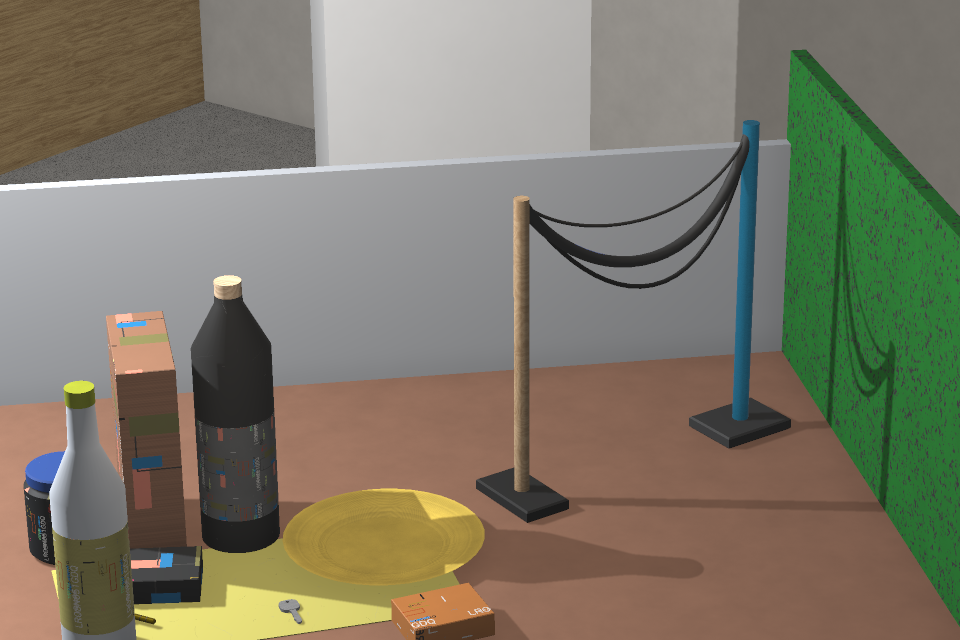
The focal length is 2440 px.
Query: What's the distance from my viewpoint to the spot at pixel (876, 147) (m)? Number only.
Result: 2.74
Query: depth from camera for the box seen at (443, 615)
(Unit: m) Number only.
Result: 2.54
Query: Looking at this photo, what's the depth of the bottle seen at (235, 426) (m)? Number only.
Result: 2.66
Query: Please compute the straight-line distance between the bottle seen at (235, 426) and the box seen at (443, 615). (Unit: m) Number only.
Result: 0.32
Query: Which is farther out, the spot at pixel (103, 590) or the spot at pixel (534, 361)?
Result: spot at pixel (534, 361)
Query: Give the depth of the spot at pixel (529, 454) relative to the camera. (Unit: m) Number only.
Result: 2.81
Query: Distance between the spot at pixel (408, 603) and the spot at pixel (876, 147) please
(Unit: m) Number only.
Result: 0.74
